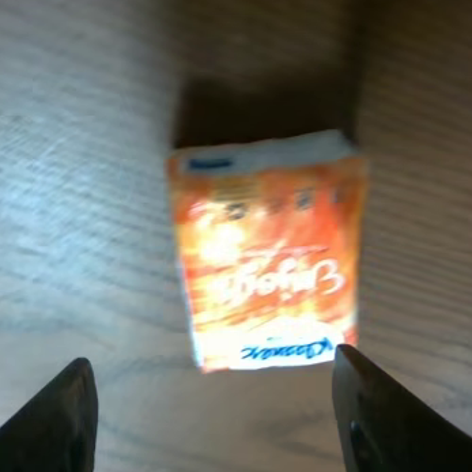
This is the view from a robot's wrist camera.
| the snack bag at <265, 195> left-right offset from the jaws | right: 1.8 centimetres |
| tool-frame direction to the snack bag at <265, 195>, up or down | up |
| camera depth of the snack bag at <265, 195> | 13.0 centimetres |
